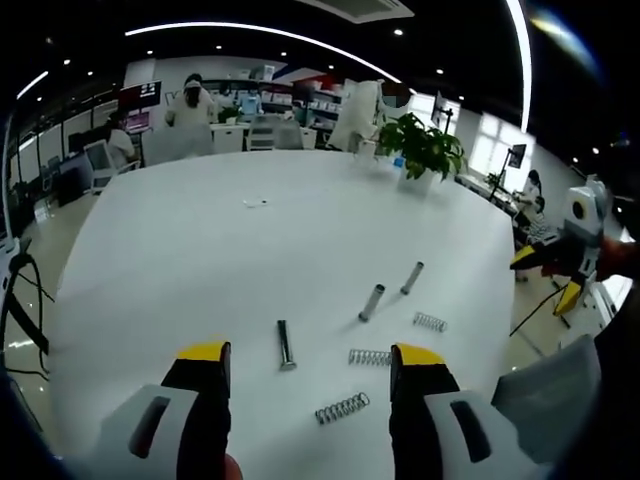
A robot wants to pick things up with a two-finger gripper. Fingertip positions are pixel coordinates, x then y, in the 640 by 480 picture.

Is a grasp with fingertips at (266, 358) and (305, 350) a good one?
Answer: Yes

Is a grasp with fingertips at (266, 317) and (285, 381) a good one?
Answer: No

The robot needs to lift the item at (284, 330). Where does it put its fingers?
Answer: [[270, 346], [301, 343]]

